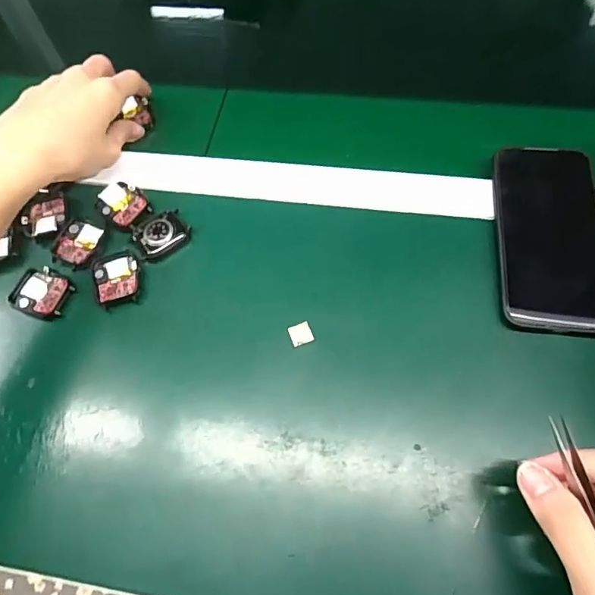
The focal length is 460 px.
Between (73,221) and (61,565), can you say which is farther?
(73,221)

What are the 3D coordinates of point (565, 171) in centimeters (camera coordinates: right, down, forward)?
(22.1, -10.4, 38.0)

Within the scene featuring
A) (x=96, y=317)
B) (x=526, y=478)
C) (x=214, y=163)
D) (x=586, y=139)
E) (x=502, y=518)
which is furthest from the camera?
(x=586, y=139)

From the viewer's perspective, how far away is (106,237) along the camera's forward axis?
0.39 meters

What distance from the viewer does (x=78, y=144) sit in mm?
354

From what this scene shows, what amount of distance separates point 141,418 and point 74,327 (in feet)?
0.30

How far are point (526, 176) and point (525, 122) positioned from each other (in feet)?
0.68

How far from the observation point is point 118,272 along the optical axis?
0.38 meters

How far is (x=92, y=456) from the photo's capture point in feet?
1.08

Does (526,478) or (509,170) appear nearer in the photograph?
(526,478)

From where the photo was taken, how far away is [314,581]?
294mm

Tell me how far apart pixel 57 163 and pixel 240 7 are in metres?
1.07

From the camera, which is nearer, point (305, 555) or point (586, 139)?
point (305, 555)

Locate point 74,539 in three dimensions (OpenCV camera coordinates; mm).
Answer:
(-146, 157, 310)

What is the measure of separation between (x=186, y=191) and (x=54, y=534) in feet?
0.91

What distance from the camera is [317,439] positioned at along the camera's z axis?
31.9cm

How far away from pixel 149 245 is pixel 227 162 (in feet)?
0.36

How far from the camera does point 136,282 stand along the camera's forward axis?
371mm

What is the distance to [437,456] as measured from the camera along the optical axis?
1.018ft

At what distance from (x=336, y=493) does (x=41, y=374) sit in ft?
0.76

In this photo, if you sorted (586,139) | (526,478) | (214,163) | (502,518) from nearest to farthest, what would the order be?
(526,478) → (502,518) → (214,163) → (586,139)

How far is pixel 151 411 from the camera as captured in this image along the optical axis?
0.35 metres

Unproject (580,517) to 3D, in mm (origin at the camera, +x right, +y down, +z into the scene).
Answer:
(140, 109, 236)
